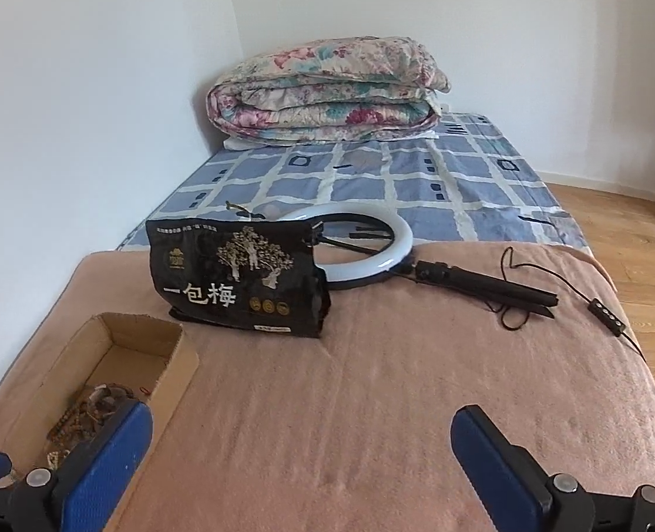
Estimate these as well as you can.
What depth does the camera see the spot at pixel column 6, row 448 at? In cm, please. about 24.9 cm
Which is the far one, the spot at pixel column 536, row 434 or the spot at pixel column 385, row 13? the spot at pixel column 385, row 13
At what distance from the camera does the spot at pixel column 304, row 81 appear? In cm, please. about 99.1 cm
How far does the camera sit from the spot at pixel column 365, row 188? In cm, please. about 81.4 cm
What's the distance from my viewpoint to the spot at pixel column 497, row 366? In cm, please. about 37.9 cm
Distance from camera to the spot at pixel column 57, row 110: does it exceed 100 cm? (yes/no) no
